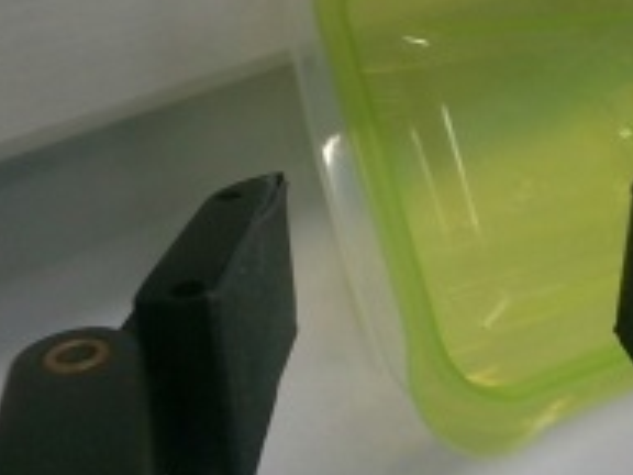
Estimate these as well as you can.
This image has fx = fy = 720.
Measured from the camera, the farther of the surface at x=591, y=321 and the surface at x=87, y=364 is the surface at x=591, y=321.
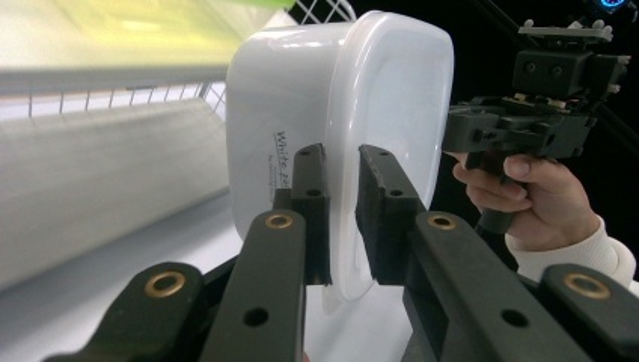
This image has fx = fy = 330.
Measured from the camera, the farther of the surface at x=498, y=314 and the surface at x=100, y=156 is the surface at x=100, y=156.
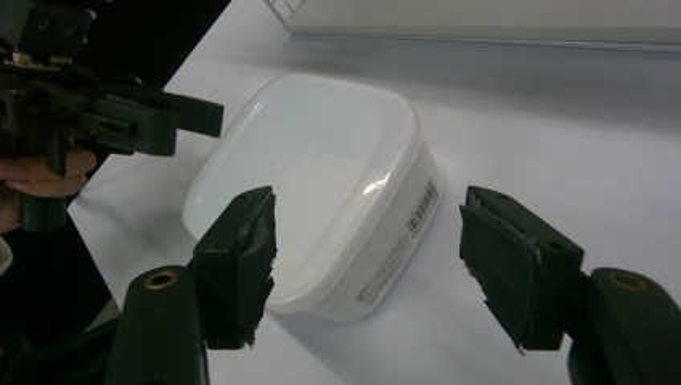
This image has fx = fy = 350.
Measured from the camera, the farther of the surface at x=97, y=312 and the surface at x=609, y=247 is the surface at x=97, y=312.
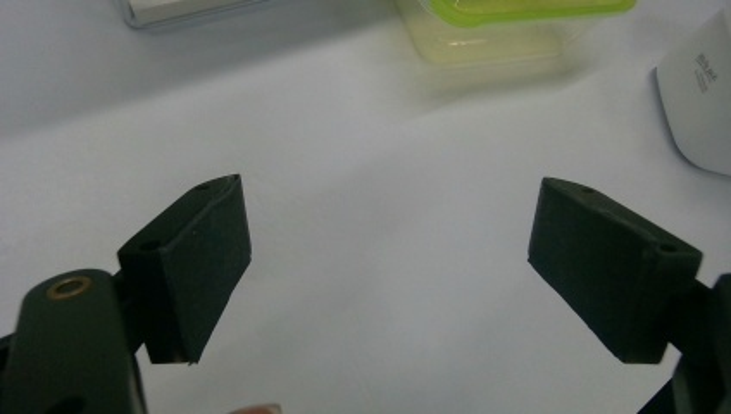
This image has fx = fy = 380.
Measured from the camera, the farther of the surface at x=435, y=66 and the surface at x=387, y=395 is the surface at x=435, y=66.
